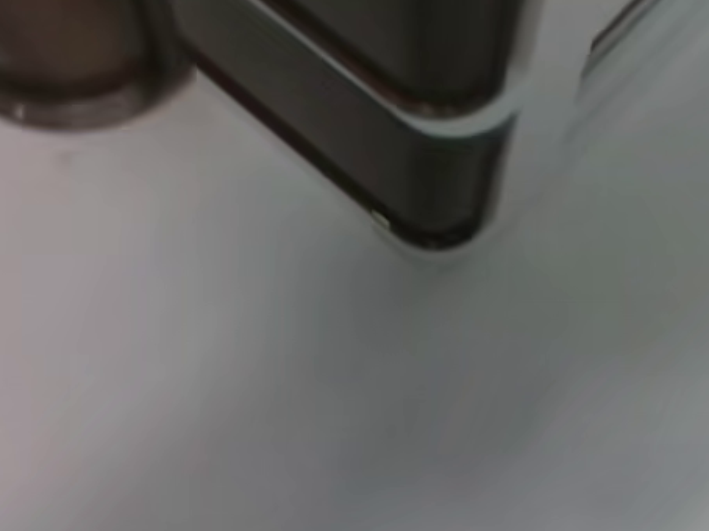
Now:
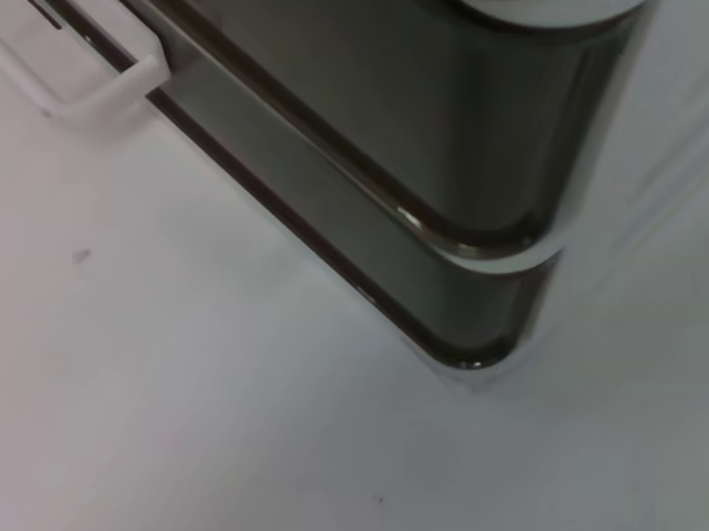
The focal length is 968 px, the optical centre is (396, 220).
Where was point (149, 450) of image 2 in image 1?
[133, 334]
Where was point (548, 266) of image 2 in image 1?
[504, 131]
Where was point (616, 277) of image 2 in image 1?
[572, 165]
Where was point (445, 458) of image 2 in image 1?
[414, 336]
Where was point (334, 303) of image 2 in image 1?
[306, 195]
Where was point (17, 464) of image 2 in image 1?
[7, 350]
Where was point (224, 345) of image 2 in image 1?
[201, 236]
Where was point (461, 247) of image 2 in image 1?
[419, 106]
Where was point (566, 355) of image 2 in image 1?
[526, 239]
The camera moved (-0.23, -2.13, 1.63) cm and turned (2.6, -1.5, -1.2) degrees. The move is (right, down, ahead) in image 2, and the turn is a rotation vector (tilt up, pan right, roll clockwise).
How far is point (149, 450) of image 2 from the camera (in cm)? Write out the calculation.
Same point in image 1: (133, 334)
Lens distortion: small
Corrected for the turn = (133, 334) rotated by (-2.6, 1.5, 1.2) degrees = (156, 373)
Disparity in y = 373 - 450 = -77 px
Pixels from centre = 373 - 220 = 153 px
Depth = (focal length * move down - pixels from centre * move ahead) / disparity = (968 * (-2.13) - 153 * 1.63) / (-77) = (-2061.84 - 249.39) / (-77) = -2311.23 / (-77) = 30.0 cm
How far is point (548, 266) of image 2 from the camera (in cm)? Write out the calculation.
Same point in image 1: (504, 131)
Lens distortion: small
Corrected for the turn = (504, 131) rotated by (-2.6, 1.5, 1.2) degrees = (531, 177)
Disparity in y = 177 - 266 = -89 px
Pixels from centre = 177 - 220 = -43 px
Depth = (focal length * move down - pixels from centre * move ahead) / disparity = (968 * (-2.13) - (-43) * 1.63) / (-89) = (-2061.84 - (-70.09)) / (-89) = -1991.75 / (-89) = 22.4 cm
